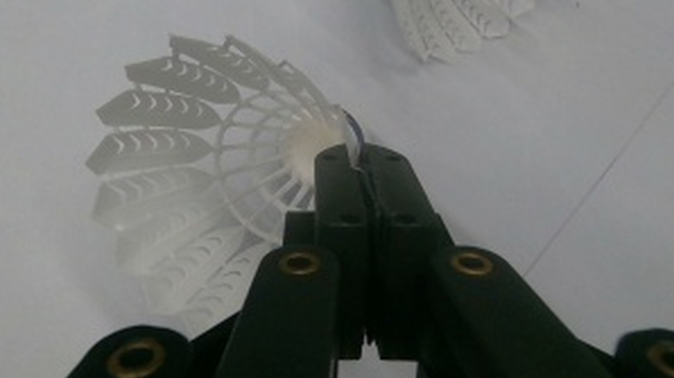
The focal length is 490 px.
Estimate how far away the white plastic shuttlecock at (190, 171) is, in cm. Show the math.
Physical size ≈ 7.4 cm
Opposite edges: (123, 264), (272, 61)
Size in pixels = √((272 - 123)² + (264 - 61)²) = 252 px
Distance from the camera = focal length · physical size / size in pixels = 490 · 7.4 / 252 = 14.4 cm
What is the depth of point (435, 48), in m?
0.18
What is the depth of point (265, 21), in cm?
19.0
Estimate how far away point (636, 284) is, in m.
0.14
